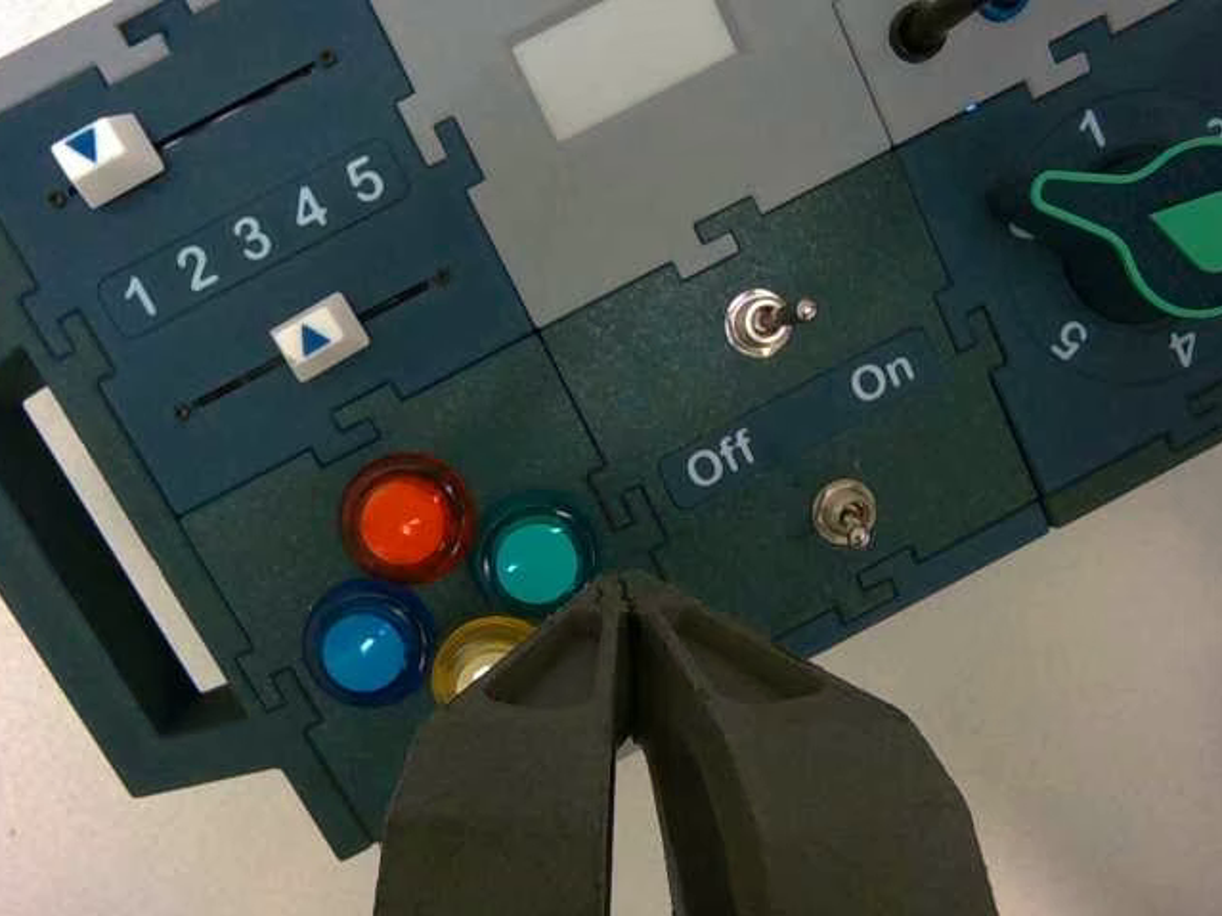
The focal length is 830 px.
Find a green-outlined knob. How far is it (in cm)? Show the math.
Position in the image: (1171, 230)
Edge pixels: (1143, 156), (1178, 318)
Size in the image = sqrt((1178 - 1143)^2 + (318 - 156)^2) = 166 px
Physical size: about 3.9 cm
Distance from the camera = focal length * physical size / size in the image = 830 * 3.9 / 166 = 19.5 cm
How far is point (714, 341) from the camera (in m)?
0.209
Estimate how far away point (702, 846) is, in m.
0.102
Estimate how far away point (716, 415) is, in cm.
21.2
